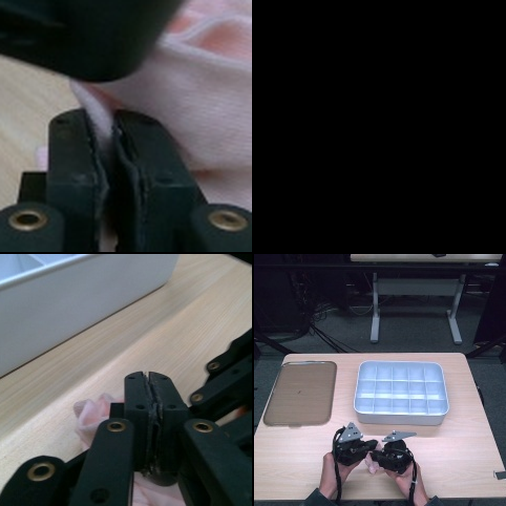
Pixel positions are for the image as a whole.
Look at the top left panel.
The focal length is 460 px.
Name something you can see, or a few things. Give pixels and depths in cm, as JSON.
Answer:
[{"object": "pink cloth", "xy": [217, 91], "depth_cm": 9.0}]

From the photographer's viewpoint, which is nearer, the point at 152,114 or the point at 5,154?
the point at 152,114

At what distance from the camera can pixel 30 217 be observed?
0.069 m

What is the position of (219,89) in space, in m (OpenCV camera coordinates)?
(0.017, -0.007, 0.090)

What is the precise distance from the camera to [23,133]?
5.84 inches

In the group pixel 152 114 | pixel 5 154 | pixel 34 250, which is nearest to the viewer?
pixel 34 250

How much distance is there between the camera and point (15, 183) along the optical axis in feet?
0.460

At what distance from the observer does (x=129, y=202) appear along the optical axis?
0.264 feet

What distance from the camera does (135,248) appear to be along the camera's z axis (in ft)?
0.249

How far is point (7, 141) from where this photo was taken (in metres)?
0.148

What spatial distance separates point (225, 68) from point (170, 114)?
13mm

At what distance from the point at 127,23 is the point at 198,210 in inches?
1.21

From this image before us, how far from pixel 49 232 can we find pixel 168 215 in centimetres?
2.0

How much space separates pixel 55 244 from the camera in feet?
0.205

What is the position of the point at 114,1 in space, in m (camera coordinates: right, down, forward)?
(-0.002, -0.016, 0.058)

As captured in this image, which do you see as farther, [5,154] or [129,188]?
[5,154]

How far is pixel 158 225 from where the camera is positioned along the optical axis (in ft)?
0.241
